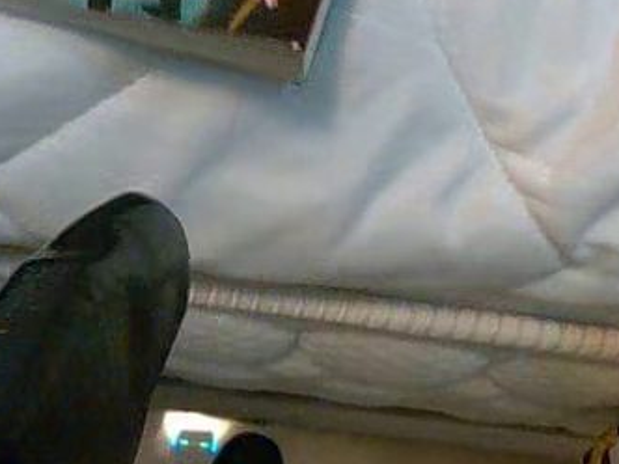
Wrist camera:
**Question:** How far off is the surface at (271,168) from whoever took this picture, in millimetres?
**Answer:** Roughly 186mm.

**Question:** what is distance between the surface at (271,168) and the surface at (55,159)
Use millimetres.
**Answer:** Approximately 53mm.

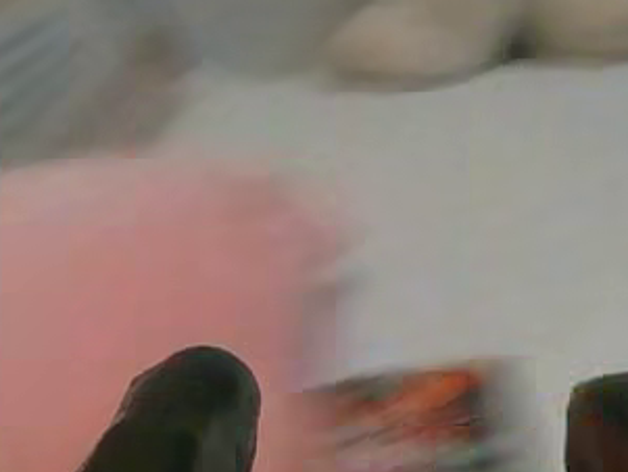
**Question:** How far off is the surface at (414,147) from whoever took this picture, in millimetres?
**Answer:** Roughly 863mm.

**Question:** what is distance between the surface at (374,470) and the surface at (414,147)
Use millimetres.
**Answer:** Approximately 533mm.

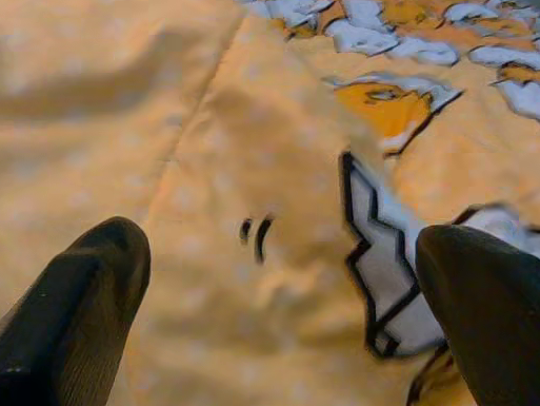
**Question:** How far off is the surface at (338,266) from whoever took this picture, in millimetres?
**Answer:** Roughly 216mm.

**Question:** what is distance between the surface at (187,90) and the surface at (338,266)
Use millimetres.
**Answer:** Approximately 123mm.

